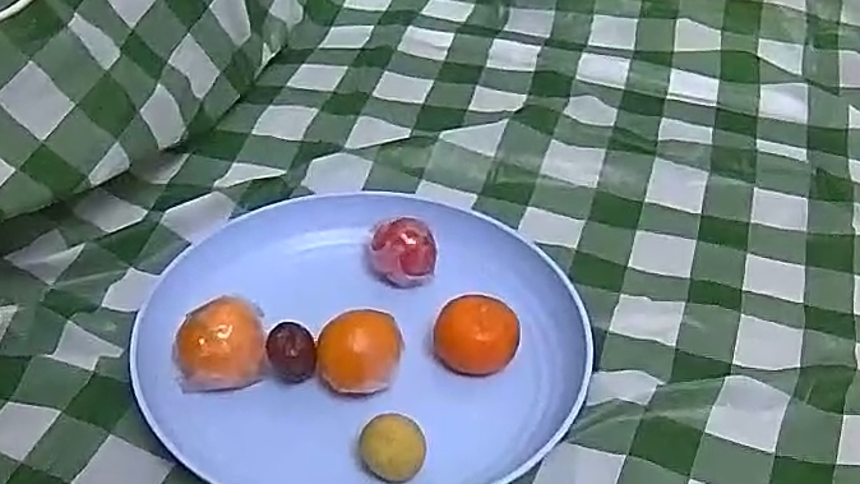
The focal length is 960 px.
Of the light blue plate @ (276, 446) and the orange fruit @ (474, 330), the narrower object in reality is the orange fruit.
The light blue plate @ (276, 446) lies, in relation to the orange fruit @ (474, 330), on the left side of it in the image.
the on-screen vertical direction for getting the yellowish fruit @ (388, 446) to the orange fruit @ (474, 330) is up
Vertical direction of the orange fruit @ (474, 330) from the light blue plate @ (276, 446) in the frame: up
